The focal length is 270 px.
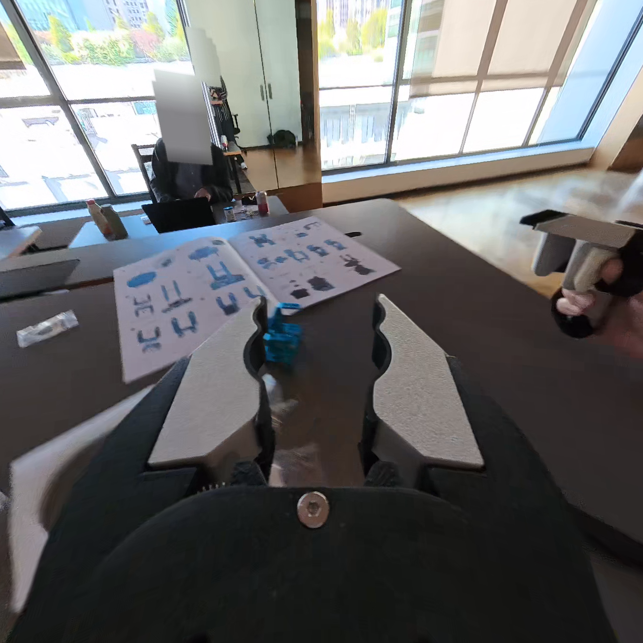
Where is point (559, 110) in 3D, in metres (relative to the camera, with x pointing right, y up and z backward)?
(3.570, 3.169, -4.042)

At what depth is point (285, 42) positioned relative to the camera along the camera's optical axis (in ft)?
7.171

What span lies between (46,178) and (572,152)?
6970 mm

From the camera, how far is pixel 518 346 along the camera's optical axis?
12.69 inches

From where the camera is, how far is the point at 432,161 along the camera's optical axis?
152.55 inches

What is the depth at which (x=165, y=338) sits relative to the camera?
346 millimetres

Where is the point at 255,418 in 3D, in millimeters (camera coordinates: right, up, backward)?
(-18, -26, -72)

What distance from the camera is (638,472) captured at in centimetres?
21.9

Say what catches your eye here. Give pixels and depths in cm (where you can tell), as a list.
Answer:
- clear plastic bag [282,403]
- laptop [177,215]: 142.4 cm
- dark table [452,313]: 37.0 cm
- small blue metal bracket assembly [280,339]: 28.0 cm
- open instruction booklet [243,278]: 42.7 cm

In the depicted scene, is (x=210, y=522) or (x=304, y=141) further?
(x=304, y=141)

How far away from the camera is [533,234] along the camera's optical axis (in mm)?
2806

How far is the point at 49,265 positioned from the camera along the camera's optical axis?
19.67 inches

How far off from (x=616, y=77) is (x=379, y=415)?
680.9cm

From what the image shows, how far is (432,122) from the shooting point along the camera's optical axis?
140.64 inches

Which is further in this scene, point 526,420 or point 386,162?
point 386,162

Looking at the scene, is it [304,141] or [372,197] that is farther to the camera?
[372,197]

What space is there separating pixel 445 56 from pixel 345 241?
164.67 inches

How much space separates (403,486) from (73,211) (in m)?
3.970
